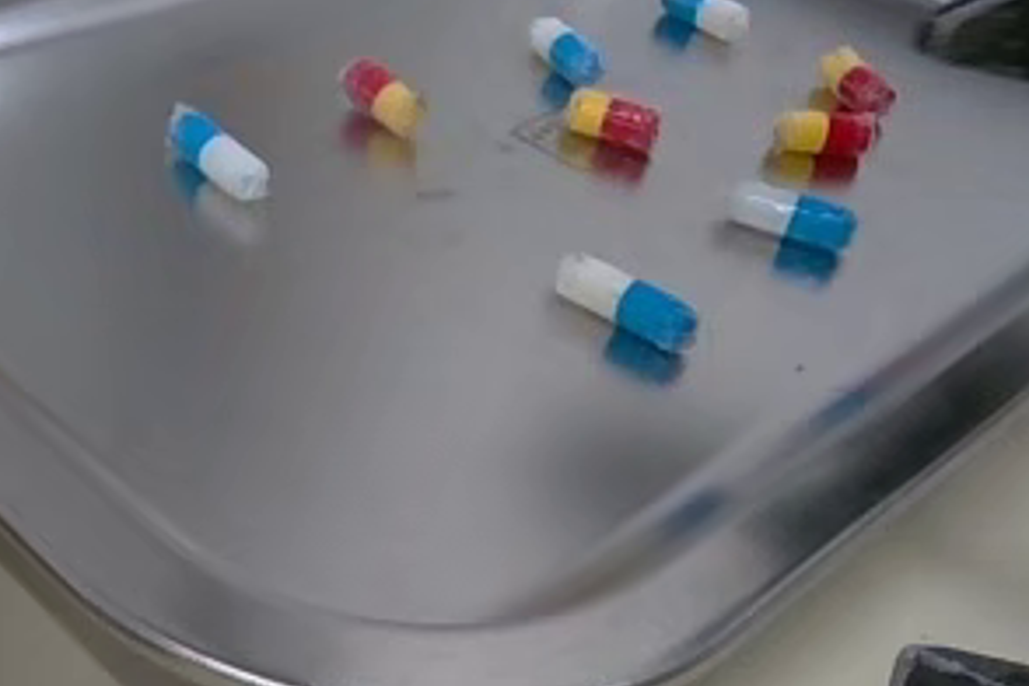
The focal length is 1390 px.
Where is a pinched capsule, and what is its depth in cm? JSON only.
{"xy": [610, 120], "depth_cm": 25.4}
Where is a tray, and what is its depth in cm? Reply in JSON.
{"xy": [222, 404], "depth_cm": 18.9}
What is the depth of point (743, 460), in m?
0.192
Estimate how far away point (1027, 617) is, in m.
0.177
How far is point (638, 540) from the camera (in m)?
0.177
